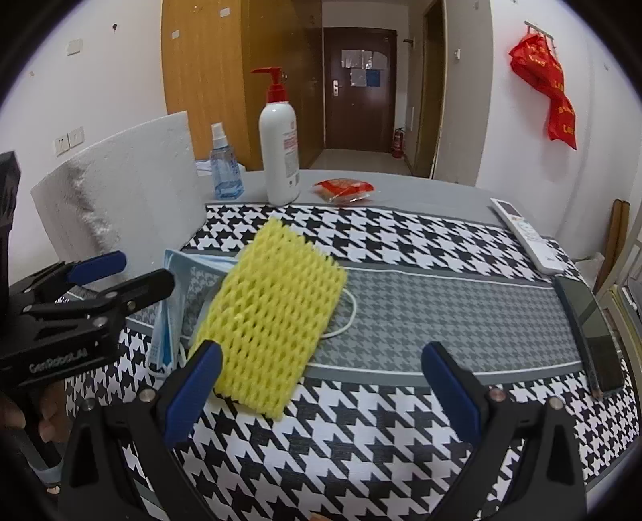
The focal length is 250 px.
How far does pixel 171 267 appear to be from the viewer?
148 millimetres

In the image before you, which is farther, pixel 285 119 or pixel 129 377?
pixel 285 119

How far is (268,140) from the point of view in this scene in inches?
10.89

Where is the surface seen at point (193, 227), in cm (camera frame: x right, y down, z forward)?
(-16.7, -6.0, 28.5)

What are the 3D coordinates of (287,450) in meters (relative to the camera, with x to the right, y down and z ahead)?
(-0.020, 0.103, 0.115)

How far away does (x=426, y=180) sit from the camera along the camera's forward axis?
0.423m

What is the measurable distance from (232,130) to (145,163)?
50.80 inches

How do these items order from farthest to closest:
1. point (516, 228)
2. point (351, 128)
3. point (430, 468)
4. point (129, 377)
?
point (351, 128)
point (516, 228)
point (129, 377)
point (430, 468)

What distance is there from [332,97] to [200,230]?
12.009 feet

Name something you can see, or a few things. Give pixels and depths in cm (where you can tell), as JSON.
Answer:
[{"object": "white remote", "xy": [525, 237], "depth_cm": 24.8}, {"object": "white pump bottle", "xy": [279, 156], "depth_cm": 29.1}, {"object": "blue spray bottle", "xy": [224, 168], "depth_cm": 34.3}, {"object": "yellow foam net sleeve", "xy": [273, 316]}, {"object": "red snack packet", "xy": [345, 190], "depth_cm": 32.0}, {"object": "dark phone", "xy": [594, 325]}]

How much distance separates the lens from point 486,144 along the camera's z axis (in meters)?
0.894

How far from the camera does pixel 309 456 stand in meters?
0.112

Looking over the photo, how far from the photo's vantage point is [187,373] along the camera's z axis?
79 millimetres

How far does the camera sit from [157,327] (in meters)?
0.143

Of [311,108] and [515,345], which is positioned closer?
[515,345]

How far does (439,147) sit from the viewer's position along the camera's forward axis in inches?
63.36

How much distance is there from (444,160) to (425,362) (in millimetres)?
1890

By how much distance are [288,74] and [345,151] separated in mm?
1936
